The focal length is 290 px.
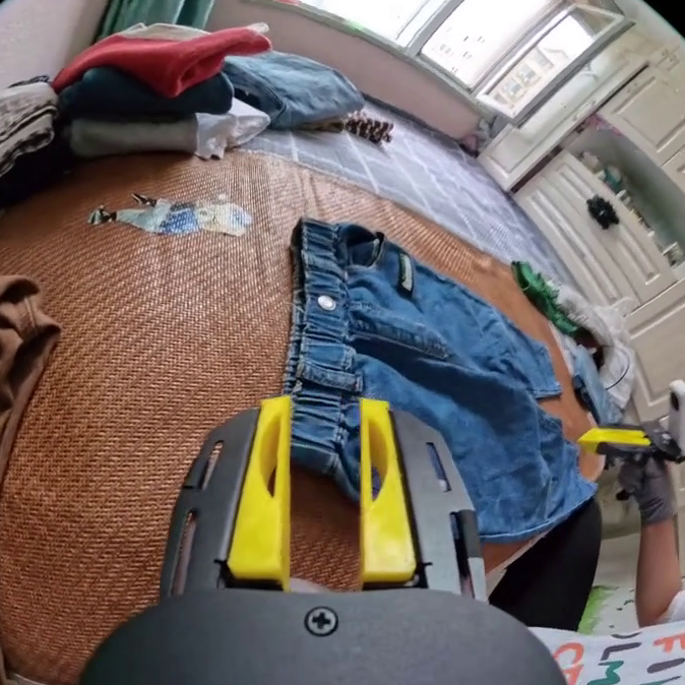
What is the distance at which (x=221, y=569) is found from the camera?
4.9 cm

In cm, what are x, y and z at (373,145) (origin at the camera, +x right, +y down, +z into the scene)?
(12.9, -78.5, 101.3)

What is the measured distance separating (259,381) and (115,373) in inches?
5.25

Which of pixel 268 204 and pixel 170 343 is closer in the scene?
pixel 170 343

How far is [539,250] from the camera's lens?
1.639 meters

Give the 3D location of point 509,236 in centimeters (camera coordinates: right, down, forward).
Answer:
(89.6, -60.6, 138.2)

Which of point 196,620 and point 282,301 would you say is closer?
point 196,620

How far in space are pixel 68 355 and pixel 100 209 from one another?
0.227m

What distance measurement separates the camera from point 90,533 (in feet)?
0.396

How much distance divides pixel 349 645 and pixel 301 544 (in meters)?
0.201

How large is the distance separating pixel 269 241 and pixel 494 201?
73.44 inches

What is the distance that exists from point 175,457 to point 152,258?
0.746ft

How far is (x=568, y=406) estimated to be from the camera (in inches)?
28.14

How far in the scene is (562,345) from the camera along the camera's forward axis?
37.64 inches

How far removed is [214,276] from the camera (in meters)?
0.312

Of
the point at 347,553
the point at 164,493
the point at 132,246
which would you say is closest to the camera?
the point at 164,493

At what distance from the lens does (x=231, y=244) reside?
0.355m

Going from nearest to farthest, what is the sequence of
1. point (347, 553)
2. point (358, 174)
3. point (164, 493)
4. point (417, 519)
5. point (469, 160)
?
point (417, 519)
point (164, 493)
point (347, 553)
point (358, 174)
point (469, 160)

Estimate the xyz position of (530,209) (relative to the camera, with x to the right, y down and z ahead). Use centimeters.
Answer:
(140.9, -106.7, 183.8)

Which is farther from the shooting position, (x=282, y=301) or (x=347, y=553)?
(x=282, y=301)

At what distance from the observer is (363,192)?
2.169 ft

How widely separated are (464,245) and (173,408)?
3.004 ft

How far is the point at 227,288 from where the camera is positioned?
312 millimetres
